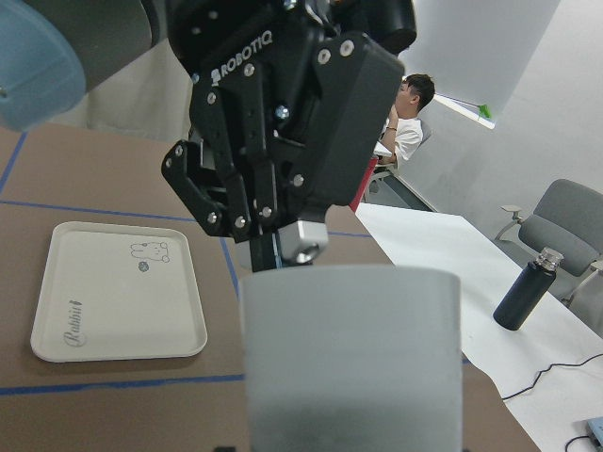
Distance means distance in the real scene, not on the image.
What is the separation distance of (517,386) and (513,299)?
23.9 cm

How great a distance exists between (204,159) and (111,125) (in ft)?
5.45

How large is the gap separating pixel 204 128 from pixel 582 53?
9.878 feet

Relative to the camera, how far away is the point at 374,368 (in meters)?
0.12

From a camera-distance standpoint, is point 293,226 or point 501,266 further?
point 501,266

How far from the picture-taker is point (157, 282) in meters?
0.72

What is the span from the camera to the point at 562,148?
260.4 cm

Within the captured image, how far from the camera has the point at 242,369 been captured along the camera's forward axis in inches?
24.30

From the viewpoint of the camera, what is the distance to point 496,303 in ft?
3.98

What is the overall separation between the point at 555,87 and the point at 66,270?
290.5 cm

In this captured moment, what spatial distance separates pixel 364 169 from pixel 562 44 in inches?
122.01

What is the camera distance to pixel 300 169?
16.9cm

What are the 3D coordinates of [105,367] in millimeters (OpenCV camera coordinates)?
(-249, 182, 552)

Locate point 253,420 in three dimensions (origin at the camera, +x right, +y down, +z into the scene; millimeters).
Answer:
(-15, 62, 137)

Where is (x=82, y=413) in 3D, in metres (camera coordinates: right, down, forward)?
(-0.249, 0.215, 0.492)

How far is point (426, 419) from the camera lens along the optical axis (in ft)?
0.39

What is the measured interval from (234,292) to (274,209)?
0.61 meters

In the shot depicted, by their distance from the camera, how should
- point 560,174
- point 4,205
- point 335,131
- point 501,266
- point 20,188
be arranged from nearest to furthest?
1. point 335,131
2. point 4,205
3. point 20,188
4. point 501,266
5. point 560,174

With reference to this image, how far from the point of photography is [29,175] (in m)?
0.87

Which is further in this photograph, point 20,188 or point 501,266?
point 501,266

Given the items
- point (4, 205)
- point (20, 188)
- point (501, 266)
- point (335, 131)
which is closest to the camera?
point (335, 131)

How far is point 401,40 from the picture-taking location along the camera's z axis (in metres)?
0.21

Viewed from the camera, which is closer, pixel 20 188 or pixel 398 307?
pixel 398 307
